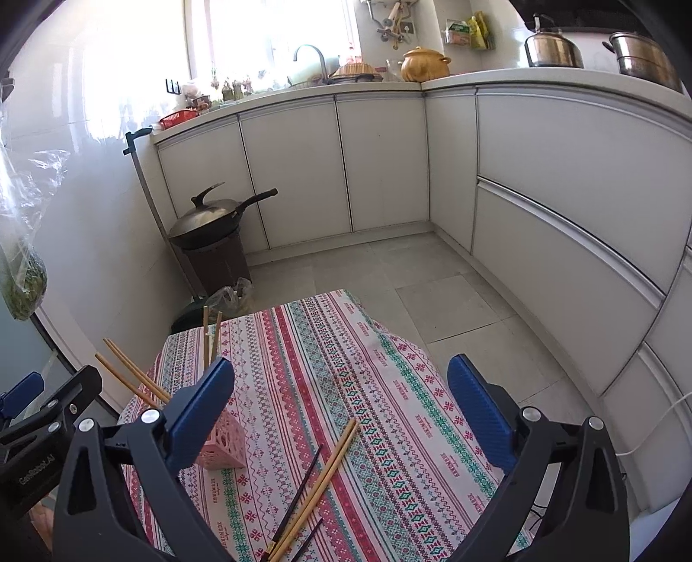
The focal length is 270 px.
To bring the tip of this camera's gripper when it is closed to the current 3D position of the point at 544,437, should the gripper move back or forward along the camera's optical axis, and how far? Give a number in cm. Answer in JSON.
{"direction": "back", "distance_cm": 7.8}

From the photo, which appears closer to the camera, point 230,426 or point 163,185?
point 230,426

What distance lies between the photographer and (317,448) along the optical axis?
1.032 ft

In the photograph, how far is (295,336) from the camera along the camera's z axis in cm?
49.3

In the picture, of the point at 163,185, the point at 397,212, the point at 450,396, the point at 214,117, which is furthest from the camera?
the point at 397,212

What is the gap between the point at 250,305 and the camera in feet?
3.23

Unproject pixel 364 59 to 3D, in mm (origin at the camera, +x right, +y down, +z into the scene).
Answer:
(140, -1373, 1175)

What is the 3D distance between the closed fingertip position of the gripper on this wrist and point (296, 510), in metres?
0.27

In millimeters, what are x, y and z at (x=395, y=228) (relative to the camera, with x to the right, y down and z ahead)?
(269, -286, 1285)

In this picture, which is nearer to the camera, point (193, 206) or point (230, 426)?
point (230, 426)

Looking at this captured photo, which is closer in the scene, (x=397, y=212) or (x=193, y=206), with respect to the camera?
(x=193, y=206)

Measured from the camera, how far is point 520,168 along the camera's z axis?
565 mm

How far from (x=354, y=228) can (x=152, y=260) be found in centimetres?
90.4

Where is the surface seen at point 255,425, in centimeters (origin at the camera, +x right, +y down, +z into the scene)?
(-13.1, 21.1, 35.0)

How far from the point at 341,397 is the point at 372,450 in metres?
0.10

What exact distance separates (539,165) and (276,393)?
0.78 meters

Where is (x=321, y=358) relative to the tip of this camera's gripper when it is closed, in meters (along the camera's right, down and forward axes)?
(-0.036, 0.086, 0.310)

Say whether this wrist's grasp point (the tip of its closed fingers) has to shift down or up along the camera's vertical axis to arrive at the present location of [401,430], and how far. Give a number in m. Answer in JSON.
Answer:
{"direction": "down", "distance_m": 0.161}

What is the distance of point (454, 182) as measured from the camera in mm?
948

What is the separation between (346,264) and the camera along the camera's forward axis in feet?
3.93

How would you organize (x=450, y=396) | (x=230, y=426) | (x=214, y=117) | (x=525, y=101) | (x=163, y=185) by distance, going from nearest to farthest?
(x=230, y=426) → (x=450, y=396) → (x=525, y=101) → (x=214, y=117) → (x=163, y=185)

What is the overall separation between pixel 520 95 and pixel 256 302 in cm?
117.1

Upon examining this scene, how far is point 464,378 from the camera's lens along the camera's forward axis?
93 millimetres

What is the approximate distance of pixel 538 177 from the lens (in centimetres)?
51.3

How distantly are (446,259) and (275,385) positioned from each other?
97.9 centimetres

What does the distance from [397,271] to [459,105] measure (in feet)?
2.37

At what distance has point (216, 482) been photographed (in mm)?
269
